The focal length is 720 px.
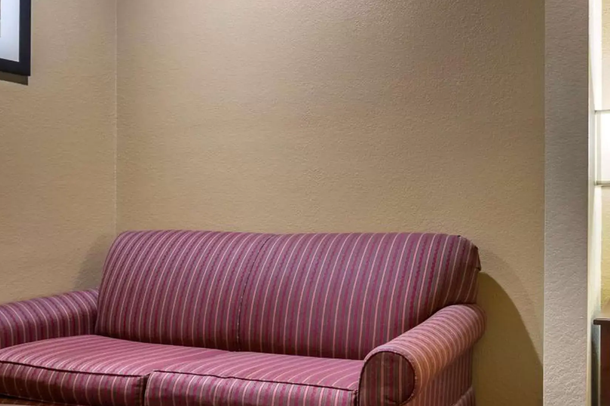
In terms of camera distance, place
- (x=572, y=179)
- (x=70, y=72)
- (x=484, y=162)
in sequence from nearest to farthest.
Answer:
1. (x=572, y=179)
2. (x=484, y=162)
3. (x=70, y=72)

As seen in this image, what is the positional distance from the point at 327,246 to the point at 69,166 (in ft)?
4.24

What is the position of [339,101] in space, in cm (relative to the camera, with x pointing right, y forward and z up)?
(15, 308, 43)

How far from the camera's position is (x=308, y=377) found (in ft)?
6.96

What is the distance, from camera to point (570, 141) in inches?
81.4

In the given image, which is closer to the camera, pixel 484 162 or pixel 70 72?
pixel 484 162

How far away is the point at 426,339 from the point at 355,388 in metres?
0.25

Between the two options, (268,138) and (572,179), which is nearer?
(572,179)

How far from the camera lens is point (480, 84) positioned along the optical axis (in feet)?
9.29

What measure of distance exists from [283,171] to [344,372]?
121 centimetres

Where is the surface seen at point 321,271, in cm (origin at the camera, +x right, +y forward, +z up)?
(6, 273, -26)

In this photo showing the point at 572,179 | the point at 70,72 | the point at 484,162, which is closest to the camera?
the point at 572,179

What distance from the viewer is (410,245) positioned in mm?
2665

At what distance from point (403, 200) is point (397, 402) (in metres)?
1.22

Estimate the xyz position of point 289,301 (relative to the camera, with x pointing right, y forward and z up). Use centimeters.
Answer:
(-6, 271, -37)

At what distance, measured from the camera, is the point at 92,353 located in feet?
8.36

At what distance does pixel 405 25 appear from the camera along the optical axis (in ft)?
9.73

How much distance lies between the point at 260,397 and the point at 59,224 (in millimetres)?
1609

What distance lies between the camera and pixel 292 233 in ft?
10.3

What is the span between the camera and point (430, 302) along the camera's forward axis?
8.33ft

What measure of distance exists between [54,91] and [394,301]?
5.88 ft

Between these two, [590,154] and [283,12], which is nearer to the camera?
[590,154]

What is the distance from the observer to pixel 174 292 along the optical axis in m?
2.93
